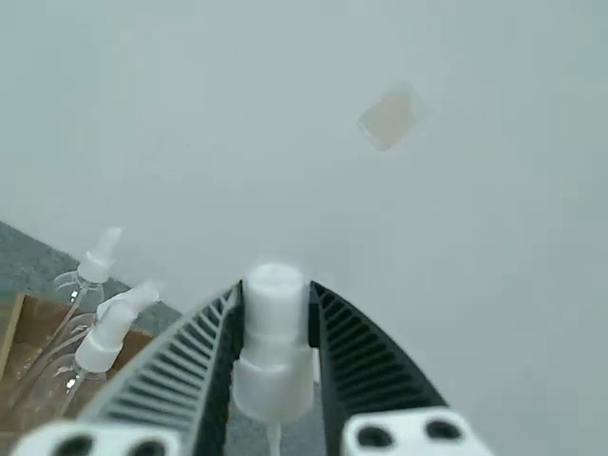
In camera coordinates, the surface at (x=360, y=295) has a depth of 63 centimetres.
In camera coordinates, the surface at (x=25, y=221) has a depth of 48 centimetres.
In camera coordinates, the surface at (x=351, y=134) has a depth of 50 centimetres.
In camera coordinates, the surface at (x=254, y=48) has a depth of 44 centimetres.
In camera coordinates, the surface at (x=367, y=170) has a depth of 53 centimetres.
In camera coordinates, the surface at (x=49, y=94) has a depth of 42 centimetres.
